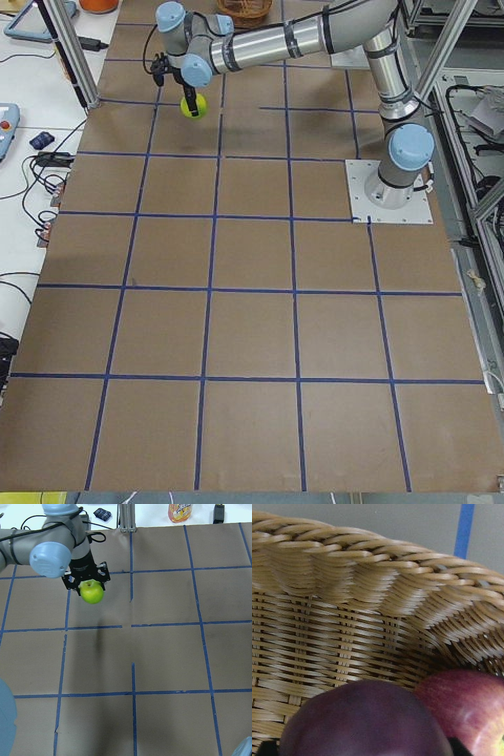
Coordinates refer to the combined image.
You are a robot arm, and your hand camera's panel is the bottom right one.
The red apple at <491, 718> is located 7.0 centimeters from the end effector's fingertips.
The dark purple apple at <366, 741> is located 5.1 centimeters from the end effector's fingertips.
